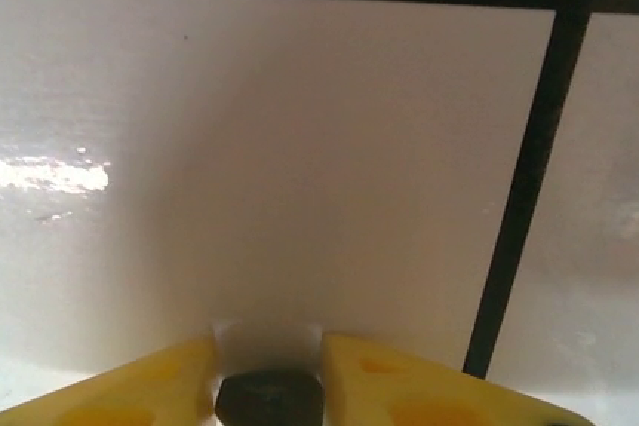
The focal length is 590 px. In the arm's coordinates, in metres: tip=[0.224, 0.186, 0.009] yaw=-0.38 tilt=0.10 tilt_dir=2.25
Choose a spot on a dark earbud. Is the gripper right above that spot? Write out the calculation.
Dark earbud: at (275, 411)
Where the gripper would land: (267, 369)
Offset right in the picture ≈ 0.001 m
Offset up in the picture ≈ -0.004 m
Picture right, in the arm's axes = (cos(yaw), sin(yaw)) = (cos(-0.38), sin(-0.38)) = (0.929, -0.371)
Picture up, in the arm's axes = (-sin(yaw), cos(yaw)) = (0.371, 0.929)
Move = offset right · picture right + offset up · picture up = 0.001 · (0.929, -0.371) + (-0.004) · (0.371, 0.929) = (-0.001, -0.004) m
Target = tip + move = (0.224, 0.186) + (-0.001, -0.004) = (0.223, 0.182) m
Length of the move = √((-0.001)² + (-0.004)²) = 0.004 m
Lined up (within 0.02 m)? 0.004 < 0.02, so yes
